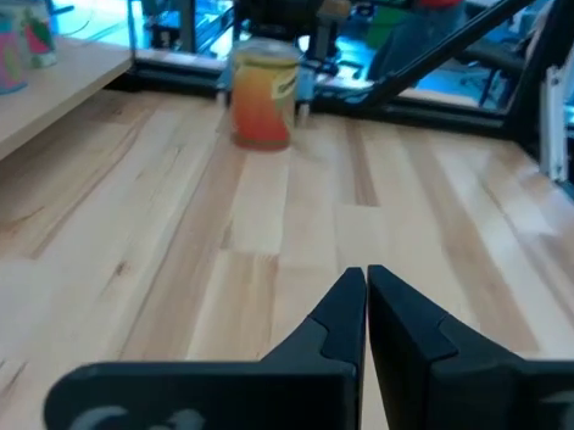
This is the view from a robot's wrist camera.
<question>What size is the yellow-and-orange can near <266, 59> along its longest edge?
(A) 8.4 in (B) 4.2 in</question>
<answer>B</answer>
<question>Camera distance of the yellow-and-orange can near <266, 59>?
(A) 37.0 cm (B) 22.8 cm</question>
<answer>A</answer>
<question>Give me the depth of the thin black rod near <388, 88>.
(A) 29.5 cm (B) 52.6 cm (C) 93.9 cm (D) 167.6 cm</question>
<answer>B</answer>
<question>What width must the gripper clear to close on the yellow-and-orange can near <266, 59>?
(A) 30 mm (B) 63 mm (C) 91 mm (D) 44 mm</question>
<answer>B</answer>
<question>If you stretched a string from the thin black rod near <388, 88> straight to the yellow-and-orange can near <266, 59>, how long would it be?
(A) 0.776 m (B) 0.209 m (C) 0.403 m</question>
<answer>B</answer>
